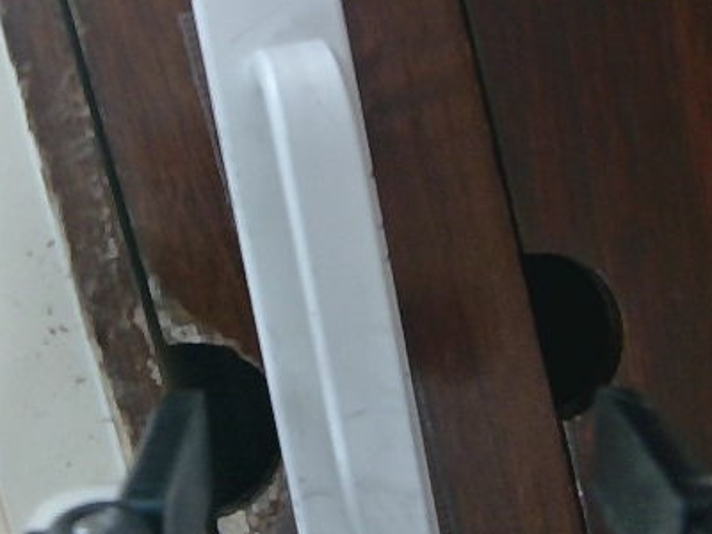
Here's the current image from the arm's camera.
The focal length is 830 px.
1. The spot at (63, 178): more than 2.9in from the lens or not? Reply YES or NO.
YES.
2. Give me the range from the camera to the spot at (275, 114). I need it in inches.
5.6in.
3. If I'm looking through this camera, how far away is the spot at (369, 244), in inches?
5.8in.
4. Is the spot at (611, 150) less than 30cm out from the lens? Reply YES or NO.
YES.
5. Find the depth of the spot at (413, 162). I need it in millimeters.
177mm.
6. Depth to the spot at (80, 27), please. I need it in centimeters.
16.4cm.
